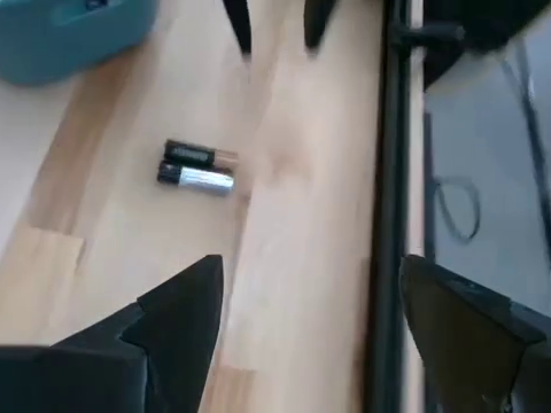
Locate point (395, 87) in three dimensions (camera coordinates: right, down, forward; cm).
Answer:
(10.2, -10.1, 31.5)

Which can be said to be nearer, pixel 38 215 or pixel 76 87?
pixel 38 215

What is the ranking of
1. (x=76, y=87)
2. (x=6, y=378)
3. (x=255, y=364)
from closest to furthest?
(x=6, y=378), (x=255, y=364), (x=76, y=87)

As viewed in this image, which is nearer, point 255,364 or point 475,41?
point 255,364

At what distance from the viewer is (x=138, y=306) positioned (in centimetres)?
7.3

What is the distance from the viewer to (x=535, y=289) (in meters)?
1.427

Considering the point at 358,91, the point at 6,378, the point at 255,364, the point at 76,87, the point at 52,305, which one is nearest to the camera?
the point at 6,378

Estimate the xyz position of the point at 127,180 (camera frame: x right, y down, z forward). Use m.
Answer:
(-0.095, -0.017, 0.239)

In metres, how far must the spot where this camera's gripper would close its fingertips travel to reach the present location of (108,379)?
0.068

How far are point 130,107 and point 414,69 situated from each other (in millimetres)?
244

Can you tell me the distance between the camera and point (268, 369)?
227 mm

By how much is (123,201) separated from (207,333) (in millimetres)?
168

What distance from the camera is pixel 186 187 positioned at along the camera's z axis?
24.9 cm

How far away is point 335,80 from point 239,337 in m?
0.221

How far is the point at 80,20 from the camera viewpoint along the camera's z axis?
204mm

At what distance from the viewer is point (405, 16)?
34.6cm

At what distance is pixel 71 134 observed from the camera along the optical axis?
0.237 metres

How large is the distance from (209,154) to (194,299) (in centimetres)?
17.9

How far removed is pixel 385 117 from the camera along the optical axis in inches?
12.32

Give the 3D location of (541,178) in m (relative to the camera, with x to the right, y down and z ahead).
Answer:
(1.196, -0.126, 1.653)

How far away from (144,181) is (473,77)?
190.7 centimetres

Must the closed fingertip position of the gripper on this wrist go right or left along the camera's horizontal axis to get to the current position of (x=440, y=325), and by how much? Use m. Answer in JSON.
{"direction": "right", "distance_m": 0.027}

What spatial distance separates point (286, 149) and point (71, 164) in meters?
0.146

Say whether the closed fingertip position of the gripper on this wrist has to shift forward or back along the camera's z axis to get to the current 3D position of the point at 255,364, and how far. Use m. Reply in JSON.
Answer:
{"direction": "forward", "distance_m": 0.117}

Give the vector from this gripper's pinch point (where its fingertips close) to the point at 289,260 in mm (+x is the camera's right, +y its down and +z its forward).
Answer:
(-1, 18, 145)

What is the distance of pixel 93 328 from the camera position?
0.064 meters

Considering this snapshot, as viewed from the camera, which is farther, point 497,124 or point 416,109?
point 497,124
